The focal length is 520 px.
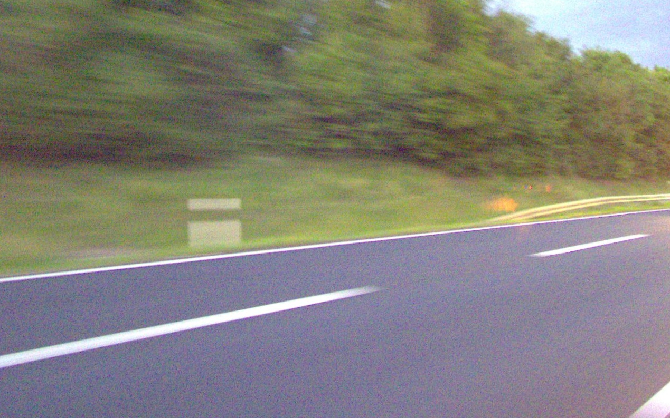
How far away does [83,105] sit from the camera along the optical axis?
13.4 metres

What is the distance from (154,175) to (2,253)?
5.85 m

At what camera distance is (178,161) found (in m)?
16.0

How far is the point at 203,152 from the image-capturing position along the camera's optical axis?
16.4m

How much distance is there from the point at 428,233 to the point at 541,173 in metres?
22.1

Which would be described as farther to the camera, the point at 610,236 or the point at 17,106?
the point at 610,236

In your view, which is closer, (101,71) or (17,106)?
(17,106)

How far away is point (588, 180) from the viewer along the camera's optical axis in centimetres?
3756

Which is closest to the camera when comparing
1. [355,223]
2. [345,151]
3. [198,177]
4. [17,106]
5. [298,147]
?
[17,106]

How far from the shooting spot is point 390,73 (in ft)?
72.4

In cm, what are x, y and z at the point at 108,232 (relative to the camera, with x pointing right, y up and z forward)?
(-532, -54, 1194)

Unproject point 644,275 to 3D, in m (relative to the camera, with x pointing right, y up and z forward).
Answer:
(4.83, -0.98, 8.80)

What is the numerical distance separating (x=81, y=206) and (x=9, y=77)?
369 cm

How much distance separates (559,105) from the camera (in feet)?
104

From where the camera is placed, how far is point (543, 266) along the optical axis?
946 cm

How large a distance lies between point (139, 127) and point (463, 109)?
15.0m

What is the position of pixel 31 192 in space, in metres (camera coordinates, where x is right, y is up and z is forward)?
(-7.28, 0.37, 11.98)

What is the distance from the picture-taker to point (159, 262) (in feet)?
28.9

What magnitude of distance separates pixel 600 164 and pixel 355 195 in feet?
90.7

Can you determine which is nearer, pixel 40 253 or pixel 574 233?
pixel 40 253

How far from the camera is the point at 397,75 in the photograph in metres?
21.9

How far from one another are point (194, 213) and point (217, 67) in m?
7.18

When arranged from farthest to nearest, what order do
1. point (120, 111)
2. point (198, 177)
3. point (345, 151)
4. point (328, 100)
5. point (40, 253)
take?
point (345, 151), point (328, 100), point (198, 177), point (120, 111), point (40, 253)
